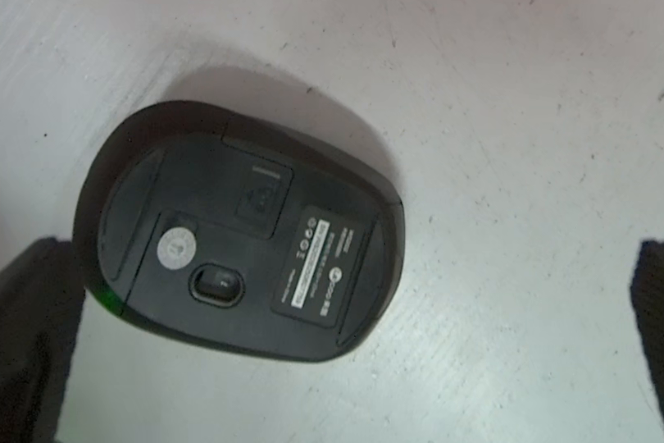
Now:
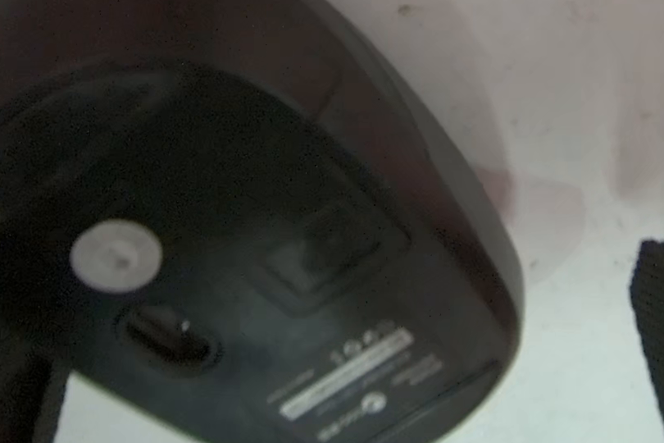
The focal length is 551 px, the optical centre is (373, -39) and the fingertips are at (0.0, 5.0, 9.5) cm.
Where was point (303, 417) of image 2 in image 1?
[305, 302]
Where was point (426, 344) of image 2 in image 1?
[338, 223]
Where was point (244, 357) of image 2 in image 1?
[256, 278]
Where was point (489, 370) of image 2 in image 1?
[376, 224]
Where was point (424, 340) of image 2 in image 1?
[335, 222]
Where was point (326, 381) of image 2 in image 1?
[304, 272]
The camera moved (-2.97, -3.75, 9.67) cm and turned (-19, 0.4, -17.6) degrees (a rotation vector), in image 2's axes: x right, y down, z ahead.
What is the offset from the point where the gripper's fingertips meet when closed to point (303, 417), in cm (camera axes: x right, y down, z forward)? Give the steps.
Same point in image 1: (305, 302)
Lens distortion: small
With the camera's turn undone = (305, 302) rotated by (19, -0.4, 17.6) degrees = (248, 57)
Parallax in y = 57 - 417 = -360 px
Pixels from centre = 57 - (-39) = 96 px
Depth = (focal length * move down - pixels from centre * move ahead) / parallax = (551 * (-3.75) - 96 * 9.67) / (-360) = (-2066.25 - 928.32) / (-360) = -2994.57 / (-360) = 8.3 cm
Right of the camera ≈ -1.1 cm
Down from the camera ≈ 6.5 cm
Offset = (right, down, depth) - fingertips = (-1.1, 6.5, 8.3) - (0.0, 5.0, 9.5) = (-1.1, 1.5, -1.2) cm
Is that point where the fingertips would close? yes
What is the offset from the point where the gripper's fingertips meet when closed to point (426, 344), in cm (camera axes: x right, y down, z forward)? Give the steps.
Same point in image 1: (338, 223)
Lens distortion: small
With the camera's turn undone = (338, 223) rotated by (19, -0.4, 17.6) degrees = (293, 5)
Parallax in y = 5 - 344 = -339 px
Pixels from centre = 5 - (-39) = 44 px
Depth = (focal length * move down - pixels from centre * move ahead) / parallax = (551 * (-3.75) - 44 * 9.67) / (-339) = (-2066.25 - 425.48) / (-339) = -2491.73 / (-339) = 7.4 cm
Right of the camera ≈ 0.7 cm
Down from the camera ≈ 4.8 cm
Offset = (right, down, depth) - fingertips = (0.7, 4.8, 7.4) - (0.0, 5.0, 9.5) = (0.7, -0.2, -2.1) cm
Is that point where the fingertips would close? maybe
